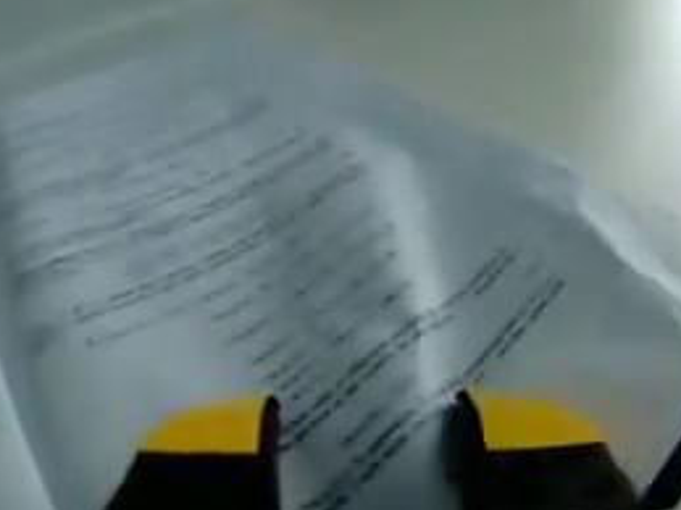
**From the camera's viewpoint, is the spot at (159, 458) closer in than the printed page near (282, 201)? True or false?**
True.

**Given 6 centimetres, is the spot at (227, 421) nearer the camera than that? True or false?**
False.

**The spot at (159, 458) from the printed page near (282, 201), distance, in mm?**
114

